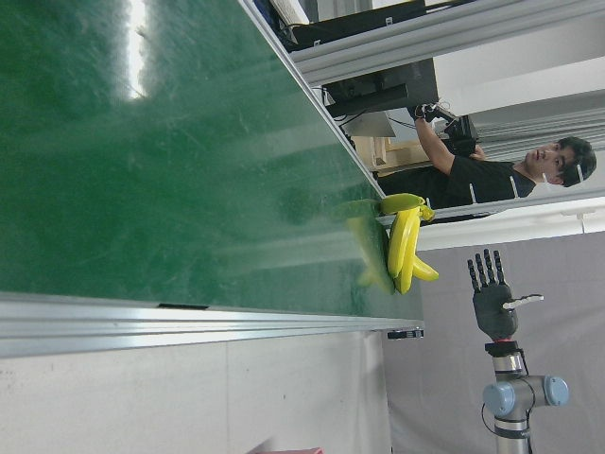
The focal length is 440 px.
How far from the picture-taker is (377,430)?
145.0 centimetres

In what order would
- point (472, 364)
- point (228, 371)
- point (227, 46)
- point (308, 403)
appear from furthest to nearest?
point (472, 364), point (308, 403), point (228, 371), point (227, 46)

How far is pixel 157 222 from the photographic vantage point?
0.218 metres

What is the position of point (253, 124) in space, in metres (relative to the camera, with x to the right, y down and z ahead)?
(-0.040, -0.081, 0.346)

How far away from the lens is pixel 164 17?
24.8cm

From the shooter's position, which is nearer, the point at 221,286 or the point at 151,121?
the point at 151,121

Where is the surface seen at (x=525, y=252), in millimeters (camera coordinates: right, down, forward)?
(798, 91, 1572)

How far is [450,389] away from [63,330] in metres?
1.639

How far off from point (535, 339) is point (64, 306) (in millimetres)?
1656

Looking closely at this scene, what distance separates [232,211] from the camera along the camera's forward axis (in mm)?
292

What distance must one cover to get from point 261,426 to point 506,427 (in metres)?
0.687

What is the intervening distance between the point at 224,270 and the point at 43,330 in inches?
4.90

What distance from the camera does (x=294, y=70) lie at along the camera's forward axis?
0.469 metres

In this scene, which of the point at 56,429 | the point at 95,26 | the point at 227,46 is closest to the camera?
the point at 95,26

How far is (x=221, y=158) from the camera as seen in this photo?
11.37 inches

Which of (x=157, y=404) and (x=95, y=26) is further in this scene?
(x=157, y=404)

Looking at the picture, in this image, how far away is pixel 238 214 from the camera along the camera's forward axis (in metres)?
0.300

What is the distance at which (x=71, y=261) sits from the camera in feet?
0.552

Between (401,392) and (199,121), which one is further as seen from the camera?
(401,392)

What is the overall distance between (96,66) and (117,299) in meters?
0.103

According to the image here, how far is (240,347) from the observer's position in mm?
695

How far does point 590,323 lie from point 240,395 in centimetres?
131.8

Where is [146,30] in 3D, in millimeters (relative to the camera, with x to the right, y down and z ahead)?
(-83, -103, 230)
